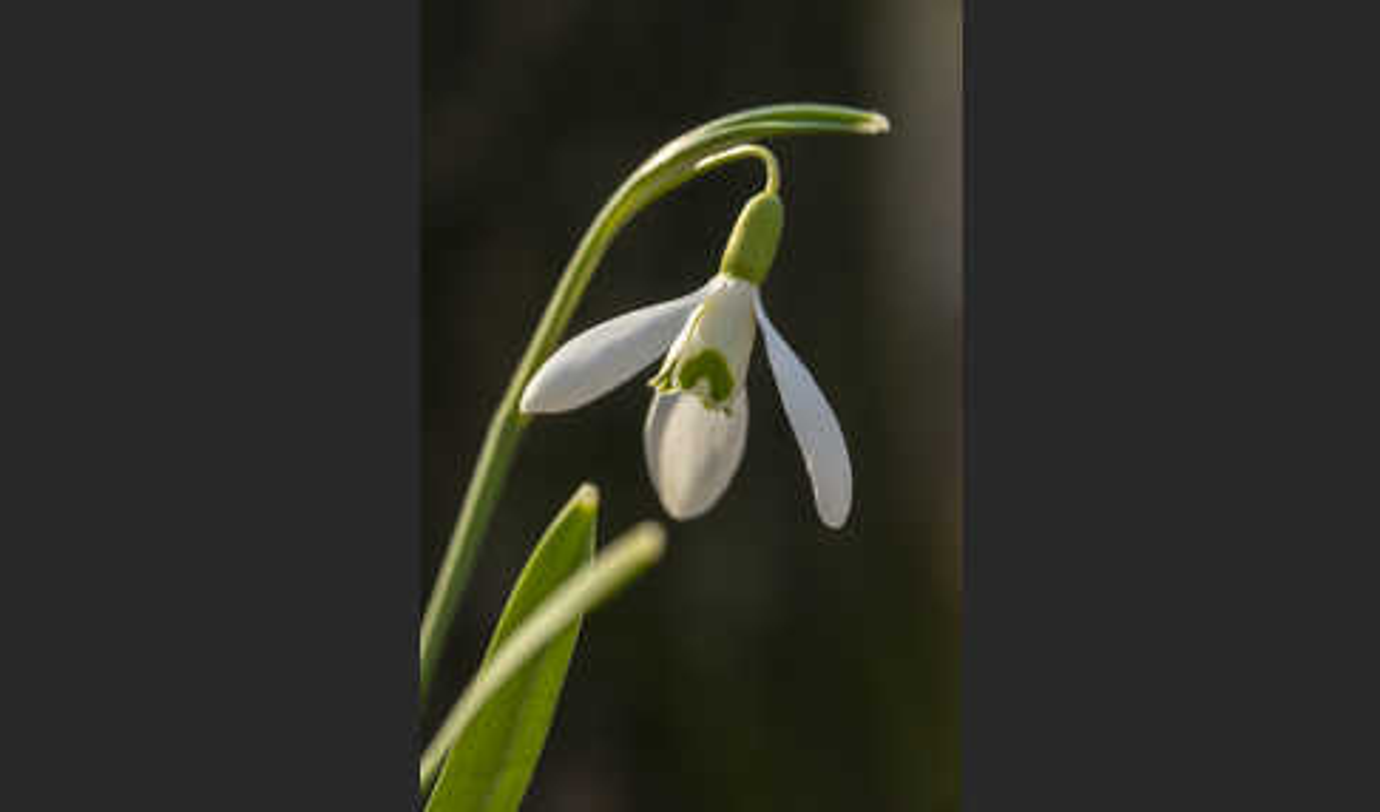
Q: For this image, determine the depth of the drooping flower head.
(A) 215 mm (B) 1926 mm (C) 927 mm (D) 446 mm
A: (A) 215 mm
Q: I'd like to know which is nearer the camera: the white petal at pixel (810, 427) or the point at (910, 597).
(A) the point at (910, 597) (B) the white petal at pixel (810, 427)
A: (B) the white petal at pixel (810, 427)
Q: Determine whether the flower stem is located at a distance greater than 500 mm from the camera.
(A) Yes (B) No
A: (B) No
Q: How do the narrow leaf blade at pixel (543, 634) and the point at (660, 350) compare, which is closer to the camera?
(A) the narrow leaf blade at pixel (543, 634) (B) the point at (660, 350)
A: (A) the narrow leaf blade at pixel (543, 634)
Q: So how far away from us is the point at (631, 1) in this picture?
(A) 558 mm (B) 276 mm
A: (B) 276 mm
Q: What is the direct line distance between the flower stem at pixel (563, 305) and the white petal at pixel (810, 427)?
(A) 10 mm (B) 6 mm (C) 18 mm (D) 30 mm
A: (D) 30 mm
